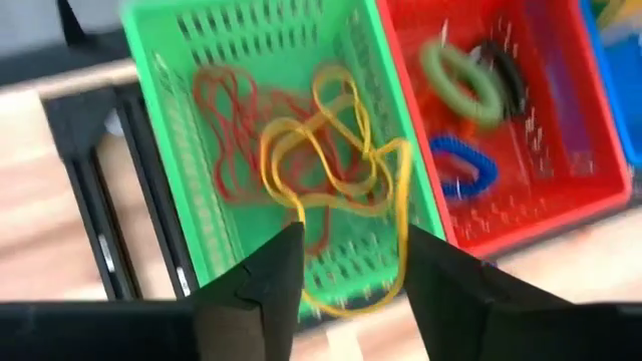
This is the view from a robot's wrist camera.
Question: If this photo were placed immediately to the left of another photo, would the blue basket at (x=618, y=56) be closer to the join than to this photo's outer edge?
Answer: yes

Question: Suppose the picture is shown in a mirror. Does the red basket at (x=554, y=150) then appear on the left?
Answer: yes

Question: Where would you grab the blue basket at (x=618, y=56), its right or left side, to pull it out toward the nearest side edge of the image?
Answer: right

